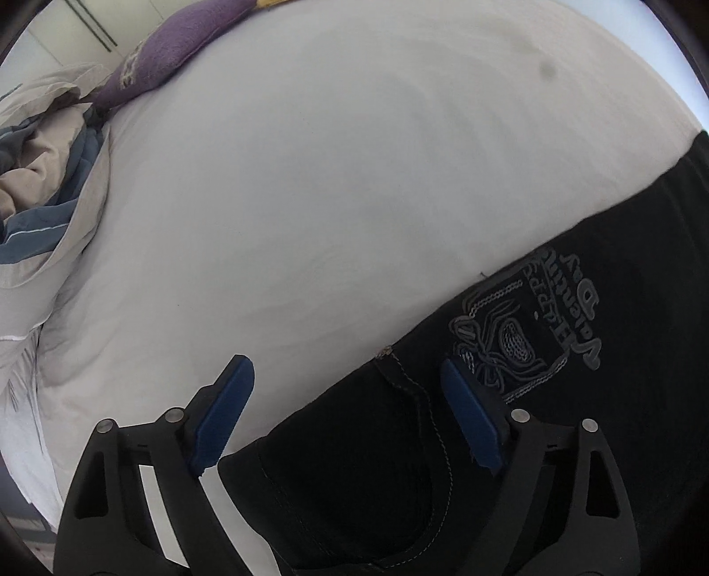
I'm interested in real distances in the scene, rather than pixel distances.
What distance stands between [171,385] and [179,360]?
2.2 cm

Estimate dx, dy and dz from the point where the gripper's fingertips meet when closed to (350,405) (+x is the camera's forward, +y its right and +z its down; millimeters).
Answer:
(1, 0, 23)

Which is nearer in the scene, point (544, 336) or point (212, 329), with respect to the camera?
point (544, 336)

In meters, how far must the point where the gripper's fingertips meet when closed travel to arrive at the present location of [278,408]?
0.054

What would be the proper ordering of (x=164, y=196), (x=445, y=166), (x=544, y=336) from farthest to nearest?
1. (x=164, y=196)
2. (x=445, y=166)
3. (x=544, y=336)

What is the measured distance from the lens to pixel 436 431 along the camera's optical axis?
0.371 feet

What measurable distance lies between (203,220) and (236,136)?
0.298 feet

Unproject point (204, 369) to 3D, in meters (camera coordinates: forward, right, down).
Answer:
(0.160, -0.097, 0.051)

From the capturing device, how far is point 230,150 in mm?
204

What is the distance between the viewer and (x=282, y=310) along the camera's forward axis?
156 millimetres

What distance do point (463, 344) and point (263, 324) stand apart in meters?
0.112

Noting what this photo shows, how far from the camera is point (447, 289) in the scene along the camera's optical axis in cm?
14.0

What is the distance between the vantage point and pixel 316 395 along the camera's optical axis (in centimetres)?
14.2

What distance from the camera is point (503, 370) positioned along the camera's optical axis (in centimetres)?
11.5

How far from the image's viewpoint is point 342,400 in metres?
0.135

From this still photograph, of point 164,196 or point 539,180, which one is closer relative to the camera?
point 539,180

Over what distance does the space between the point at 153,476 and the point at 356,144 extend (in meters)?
0.322

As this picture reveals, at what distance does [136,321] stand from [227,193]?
0.137 metres

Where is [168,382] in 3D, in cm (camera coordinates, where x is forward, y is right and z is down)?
(16.4, -13.5, 6.7)

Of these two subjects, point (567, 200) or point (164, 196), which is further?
point (164, 196)

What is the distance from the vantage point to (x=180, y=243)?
7.47 inches

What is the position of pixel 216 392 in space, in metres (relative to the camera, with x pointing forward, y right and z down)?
(0.087, -0.049, 0.037)

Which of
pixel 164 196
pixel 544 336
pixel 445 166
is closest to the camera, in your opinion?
pixel 544 336

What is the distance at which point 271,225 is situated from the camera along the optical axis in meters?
0.172

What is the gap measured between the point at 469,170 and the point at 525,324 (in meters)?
0.101

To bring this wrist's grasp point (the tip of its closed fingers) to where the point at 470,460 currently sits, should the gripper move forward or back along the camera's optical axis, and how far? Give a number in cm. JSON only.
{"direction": "back", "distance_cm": 2.8}

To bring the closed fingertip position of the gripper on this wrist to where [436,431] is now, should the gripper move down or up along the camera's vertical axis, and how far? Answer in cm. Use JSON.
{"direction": "down", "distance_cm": 3.1}
